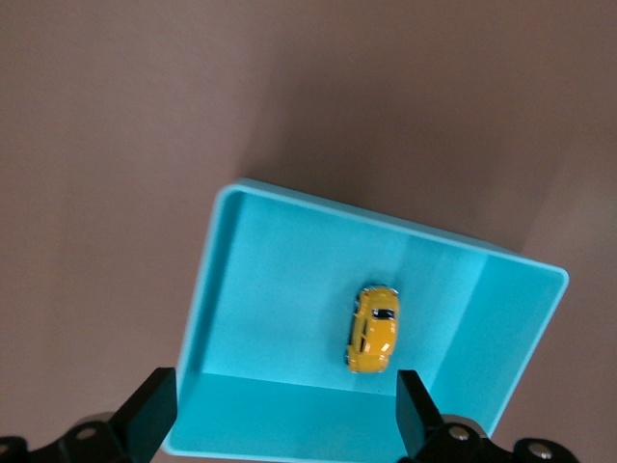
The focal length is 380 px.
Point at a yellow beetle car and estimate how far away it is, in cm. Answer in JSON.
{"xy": [376, 318], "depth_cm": 39.1}
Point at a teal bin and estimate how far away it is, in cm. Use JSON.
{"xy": [268, 391], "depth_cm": 41.5}
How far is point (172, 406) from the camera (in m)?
0.147
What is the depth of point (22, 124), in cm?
31.2
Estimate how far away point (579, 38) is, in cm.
37.7
